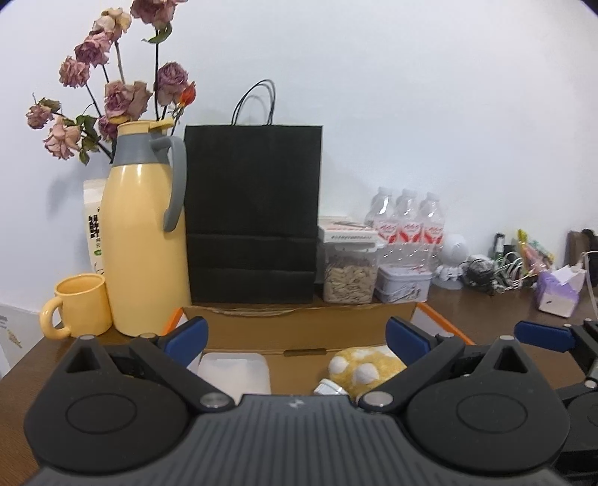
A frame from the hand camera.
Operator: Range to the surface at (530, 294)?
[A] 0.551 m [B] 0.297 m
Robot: [A] 0.551 m
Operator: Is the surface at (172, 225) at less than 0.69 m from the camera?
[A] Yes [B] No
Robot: [A] Yes
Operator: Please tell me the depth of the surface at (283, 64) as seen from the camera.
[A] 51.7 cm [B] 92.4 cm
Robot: [A] 51.7 cm
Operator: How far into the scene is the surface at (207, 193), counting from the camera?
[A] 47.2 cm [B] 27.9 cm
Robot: [A] 47.2 cm
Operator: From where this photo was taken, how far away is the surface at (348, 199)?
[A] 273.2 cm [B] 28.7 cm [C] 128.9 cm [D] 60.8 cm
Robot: [D] 60.8 cm
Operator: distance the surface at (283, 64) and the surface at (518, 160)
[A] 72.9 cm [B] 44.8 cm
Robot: [A] 72.9 cm
